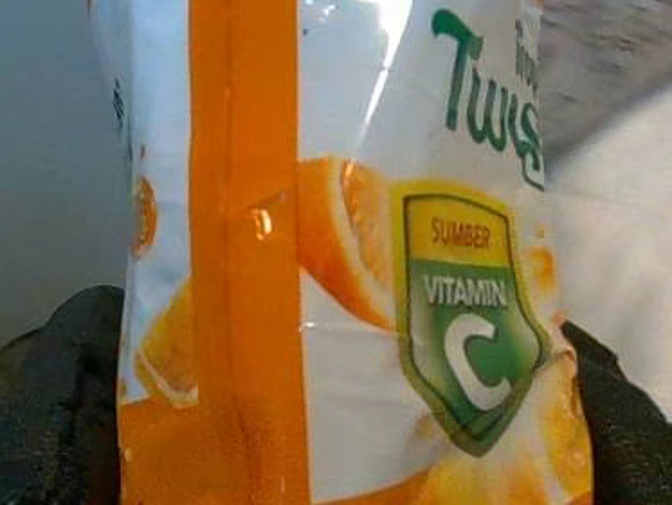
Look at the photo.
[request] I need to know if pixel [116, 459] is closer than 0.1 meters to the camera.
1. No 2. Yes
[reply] 2. Yes
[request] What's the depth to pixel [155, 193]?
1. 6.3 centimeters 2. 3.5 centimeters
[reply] 1. 6.3 centimeters
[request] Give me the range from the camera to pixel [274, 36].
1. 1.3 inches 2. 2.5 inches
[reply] 2. 2.5 inches
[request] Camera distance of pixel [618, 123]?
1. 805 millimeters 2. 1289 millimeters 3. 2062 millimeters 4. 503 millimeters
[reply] 4. 503 millimeters
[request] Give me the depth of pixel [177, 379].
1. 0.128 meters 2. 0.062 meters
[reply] 2. 0.062 meters
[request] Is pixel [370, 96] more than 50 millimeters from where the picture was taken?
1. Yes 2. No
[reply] 1. Yes
